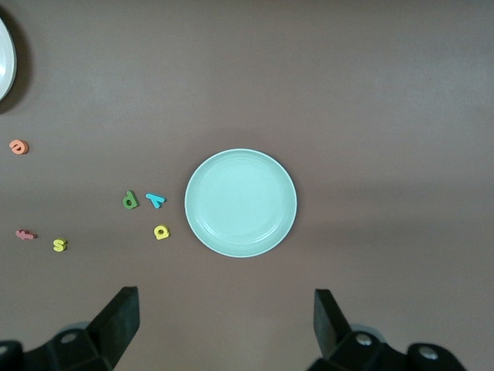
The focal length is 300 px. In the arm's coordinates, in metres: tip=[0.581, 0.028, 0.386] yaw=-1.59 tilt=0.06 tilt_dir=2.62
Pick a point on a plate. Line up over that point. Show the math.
Plate: pixel (241, 196)
Where the gripper would land: (246, 184)
Offset right in the image ≈ -0.011 m
Offset up in the image ≈ -0.024 m
Image right, in the arm's axes = (cos(yaw), sin(yaw)) = (cos(-1.59), sin(-1.59)) = (-0.019, -1.000)
Image up, in the arm's axes = (-sin(yaw), cos(yaw)) = (1.000, -0.019)
Move = offset right × image right + offset up × image up = -0.011 × (-0.019, -1.000) + (-0.024) × (1.000, -0.019) = (-0.024, 0.011) m
Goal = tip + move = (0.581, 0.028) + (-0.024, 0.011) = (0.557, 0.039) m
Distance to move = √((-0.024)² + 0.011²) = 0.026 m
Lined up before the move (within 0.02 m)? 0.026 ≥ 0.02, so no
